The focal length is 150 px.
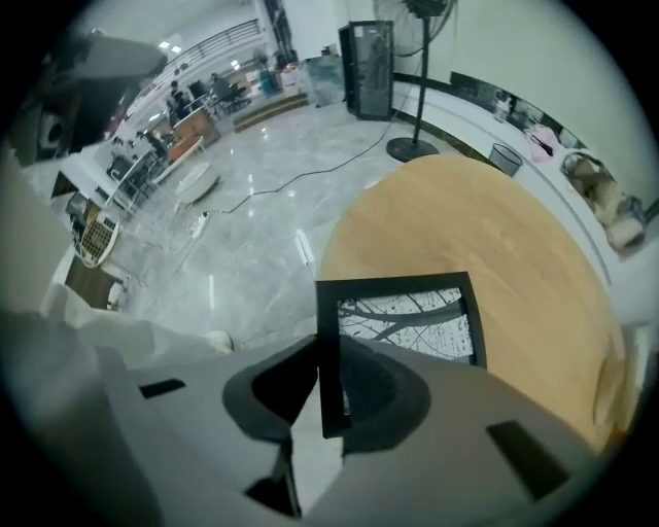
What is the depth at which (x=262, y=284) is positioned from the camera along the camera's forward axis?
687 millimetres

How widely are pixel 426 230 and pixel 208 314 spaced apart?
0.950 m

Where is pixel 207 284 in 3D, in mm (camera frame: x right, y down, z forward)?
(-687, 135, 743)

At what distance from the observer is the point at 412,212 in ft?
0.614

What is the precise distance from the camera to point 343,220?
0.199 metres

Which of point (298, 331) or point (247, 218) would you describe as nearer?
point (298, 331)

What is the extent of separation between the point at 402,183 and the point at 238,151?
213.7 centimetres

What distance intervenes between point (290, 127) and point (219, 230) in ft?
5.215

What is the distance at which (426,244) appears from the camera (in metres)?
0.165

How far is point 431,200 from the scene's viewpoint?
7.48 inches

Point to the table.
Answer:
(494,227)

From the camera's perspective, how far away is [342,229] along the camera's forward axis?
194mm

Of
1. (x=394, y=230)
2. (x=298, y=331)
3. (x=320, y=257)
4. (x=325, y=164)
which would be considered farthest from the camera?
(x=325, y=164)

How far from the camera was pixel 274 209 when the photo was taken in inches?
34.86

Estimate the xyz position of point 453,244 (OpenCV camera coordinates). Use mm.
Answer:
(151, -20, 158)

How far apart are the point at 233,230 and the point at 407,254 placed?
1.013 m

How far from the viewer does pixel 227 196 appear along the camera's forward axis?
1075 millimetres

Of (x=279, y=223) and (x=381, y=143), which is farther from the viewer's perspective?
(x=381, y=143)
